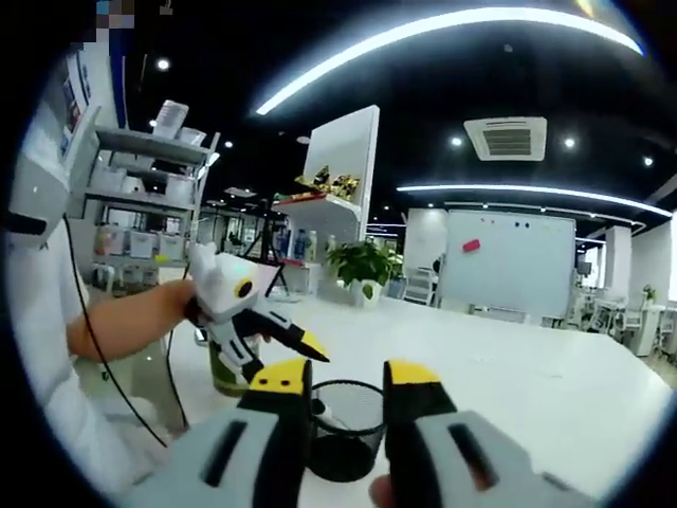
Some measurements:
> Not the length, the width: how wide is the potted plant at 363,265?
(A) 25 centimeters
(B) 46 centimeters
(C) 14 centimeters
(A) 25 centimeters
> Which one's nearer, the potted plant at 363,265 or the pen holder at 344,410?
(A) the pen holder
(B) the potted plant
(A) the pen holder
> Say the depth of the whiteboard at 520,269.
(A) 104 centimeters
(B) 171 centimeters
(C) 281 centimeters
(D) 63 centimeters
(A) 104 centimeters
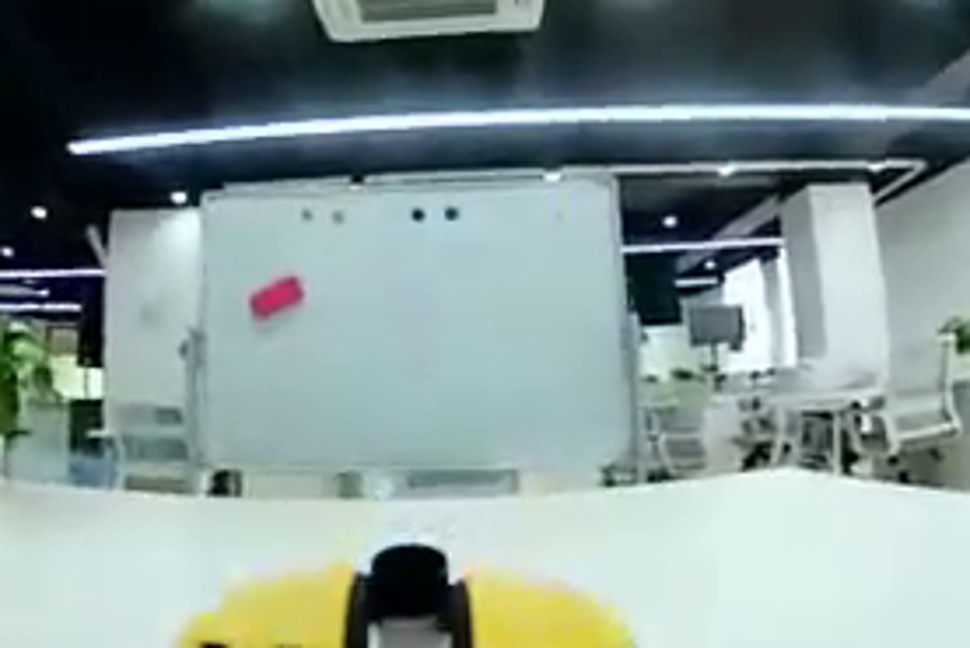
> Not the length, the width: how wide is the whiteboard at 456,334?
(A) 59 centimeters
(B) 30 centimeters
(A) 59 centimeters
> Say the depth of the whiteboard at 456,334.
(A) 213 centimeters
(B) 147 centimeters
(B) 147 centimeters
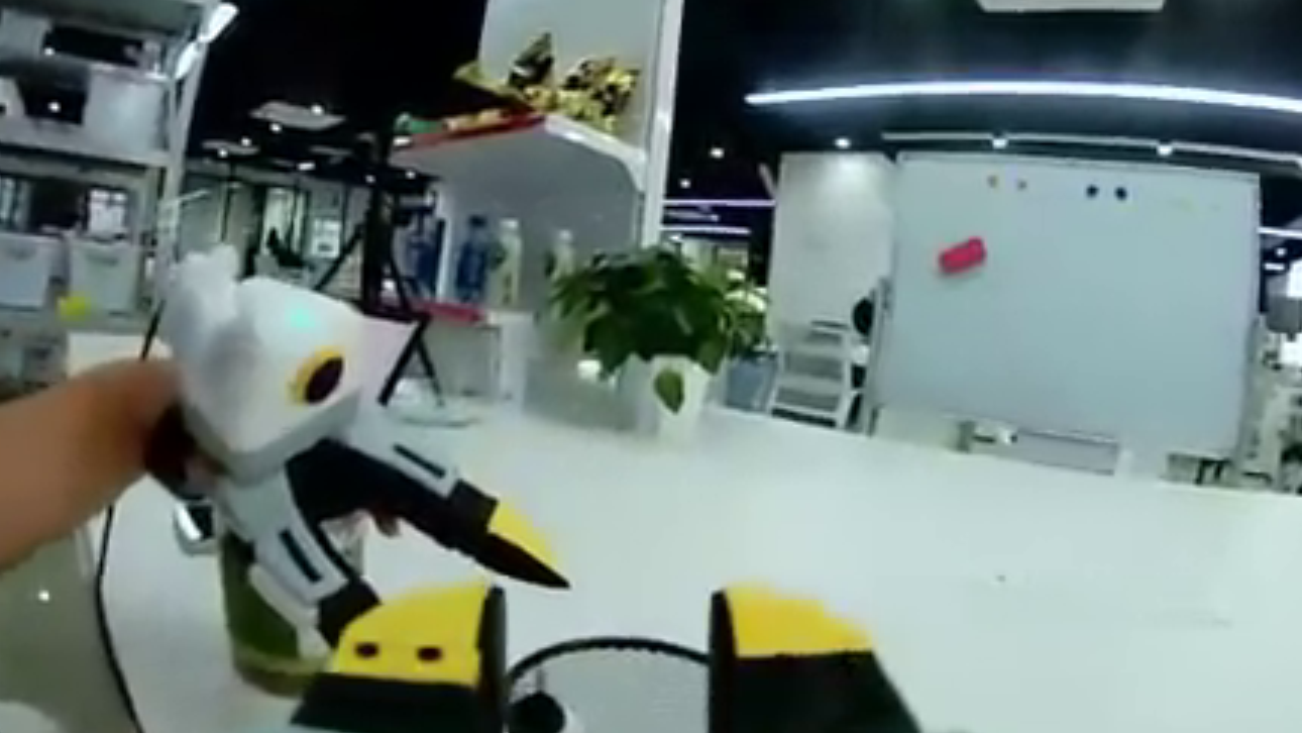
> Say the depth of the whiteboard at 1103,322.
(A) 104 centimeters
(B) 190 centimeters
(A) 104 centimeters
